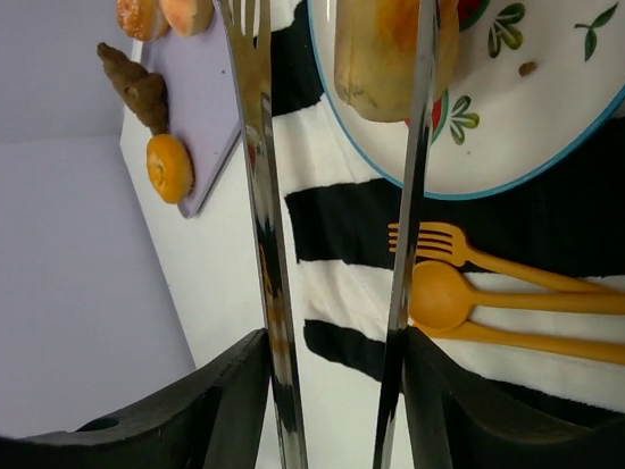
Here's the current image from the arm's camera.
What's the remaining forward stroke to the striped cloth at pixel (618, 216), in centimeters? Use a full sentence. The approach depth from the fingertips to the striped cloth is about 4.5 cm.
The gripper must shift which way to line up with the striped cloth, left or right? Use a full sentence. To reach the striped cloth, the hand has to go right.
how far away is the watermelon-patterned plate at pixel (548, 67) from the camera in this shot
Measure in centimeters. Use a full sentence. The watermelon-patterned plate appears at a camera distance of 17.4 cm.
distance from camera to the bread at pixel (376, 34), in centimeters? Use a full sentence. The bread at pixel (376, 34) has a depth from the camera of 17.0 cm.
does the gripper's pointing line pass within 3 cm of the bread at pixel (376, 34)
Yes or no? No.
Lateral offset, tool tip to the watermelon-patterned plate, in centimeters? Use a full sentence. Measured sideways from the fingers, the position of the watermelon-patterned plate is 8.2 cm to the right.
